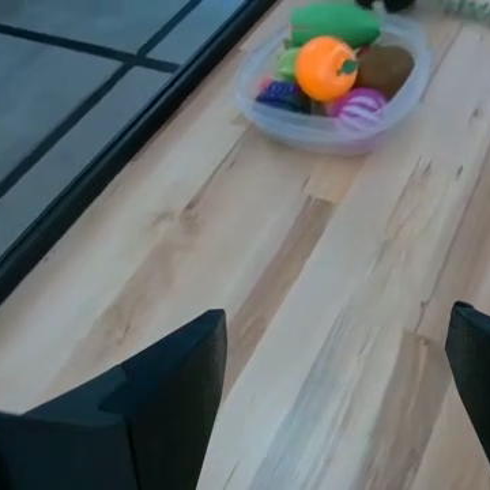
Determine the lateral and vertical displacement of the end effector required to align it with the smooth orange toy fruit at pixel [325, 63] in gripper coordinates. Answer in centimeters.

right 1.7, then up 7.7

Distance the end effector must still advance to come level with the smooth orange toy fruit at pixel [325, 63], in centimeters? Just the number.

31.1

